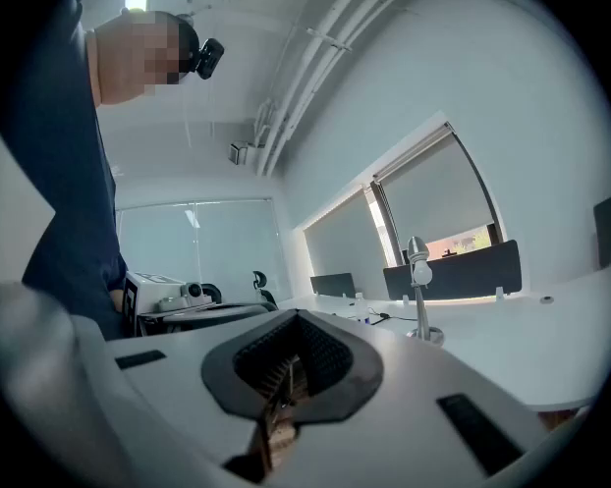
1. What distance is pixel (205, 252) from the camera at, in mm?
Approximately 1945 millimeters.
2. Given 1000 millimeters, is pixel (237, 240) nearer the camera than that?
no
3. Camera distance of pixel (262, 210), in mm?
Somewhere near 2463 millimeters.
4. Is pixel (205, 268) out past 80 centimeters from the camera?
yes
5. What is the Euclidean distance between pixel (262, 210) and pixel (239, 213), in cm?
I get 40.4 centimeters.
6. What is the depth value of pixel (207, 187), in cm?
Around 216.4 centimeters.
